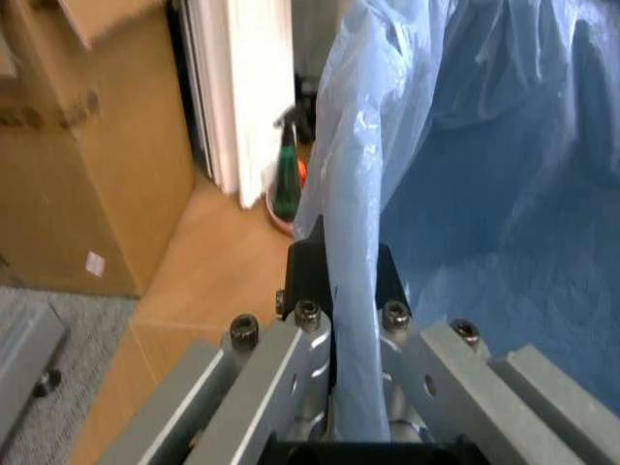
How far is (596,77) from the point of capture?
15.8 cm

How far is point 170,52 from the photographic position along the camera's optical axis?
710mm

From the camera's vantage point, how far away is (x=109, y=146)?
0.548m

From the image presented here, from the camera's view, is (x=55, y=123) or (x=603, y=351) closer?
(x=603, y=351)

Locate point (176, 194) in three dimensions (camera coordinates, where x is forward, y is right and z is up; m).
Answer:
(0.781, -0.326, 0.073)

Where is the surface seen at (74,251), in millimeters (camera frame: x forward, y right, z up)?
(604, -452, -26)

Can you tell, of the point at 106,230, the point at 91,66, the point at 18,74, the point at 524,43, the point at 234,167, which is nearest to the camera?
the point at 524,43

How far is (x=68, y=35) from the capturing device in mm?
451

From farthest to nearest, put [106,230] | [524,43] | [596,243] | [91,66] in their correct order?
[106,230]
[91,66]
[596,243]
[524,43]

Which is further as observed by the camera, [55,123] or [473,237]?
[55,123]

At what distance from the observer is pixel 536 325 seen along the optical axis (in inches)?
8.05

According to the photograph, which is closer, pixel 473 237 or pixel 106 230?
pixel 473 237

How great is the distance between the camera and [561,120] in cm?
17.3

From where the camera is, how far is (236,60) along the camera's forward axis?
26.22 inches

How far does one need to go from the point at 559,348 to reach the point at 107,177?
2.065 feet

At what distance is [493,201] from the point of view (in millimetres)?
202

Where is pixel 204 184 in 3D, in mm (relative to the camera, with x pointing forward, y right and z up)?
(898, -294, 105)

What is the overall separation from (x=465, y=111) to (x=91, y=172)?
0.555m

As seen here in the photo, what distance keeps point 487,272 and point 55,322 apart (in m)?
0.673

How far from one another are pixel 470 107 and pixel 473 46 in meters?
0.026

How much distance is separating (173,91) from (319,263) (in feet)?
2.446

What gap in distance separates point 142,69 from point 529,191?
0.669 meters

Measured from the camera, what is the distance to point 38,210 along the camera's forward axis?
1.806 ft
